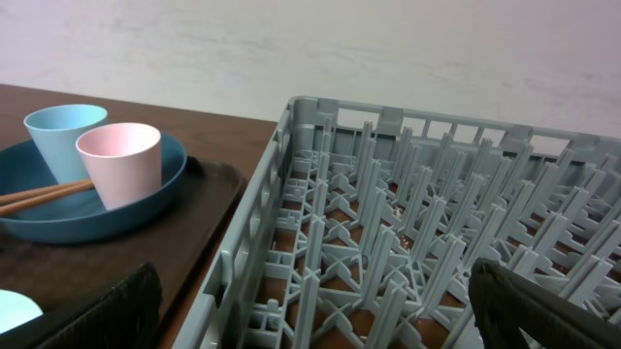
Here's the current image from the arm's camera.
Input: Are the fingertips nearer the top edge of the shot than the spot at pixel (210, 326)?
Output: Yes.
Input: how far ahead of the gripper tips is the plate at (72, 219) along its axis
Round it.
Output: 15 cm.
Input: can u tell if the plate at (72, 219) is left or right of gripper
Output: Left.
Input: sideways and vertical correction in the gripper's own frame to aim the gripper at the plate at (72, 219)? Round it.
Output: 20 cm left and 8 cm down.
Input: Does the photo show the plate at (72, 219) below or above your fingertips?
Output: Above.
